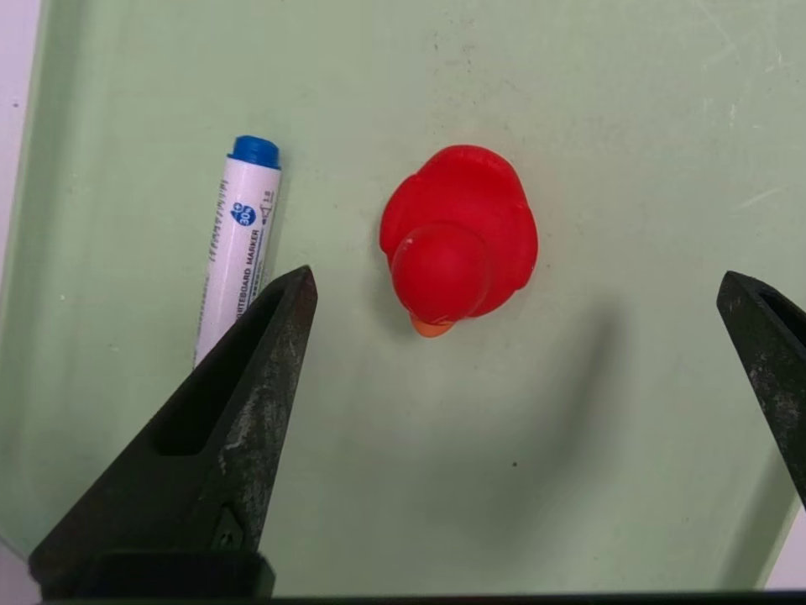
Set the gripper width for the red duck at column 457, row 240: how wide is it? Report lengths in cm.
around 4.3 cm

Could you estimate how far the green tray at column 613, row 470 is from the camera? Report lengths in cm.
around 18.0 cm

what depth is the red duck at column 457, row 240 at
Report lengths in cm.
around 13.9 cm

